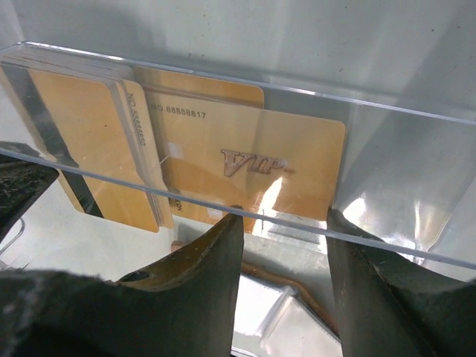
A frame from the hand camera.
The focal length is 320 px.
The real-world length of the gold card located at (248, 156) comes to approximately 8cm.
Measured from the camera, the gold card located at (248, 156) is 14cm away.
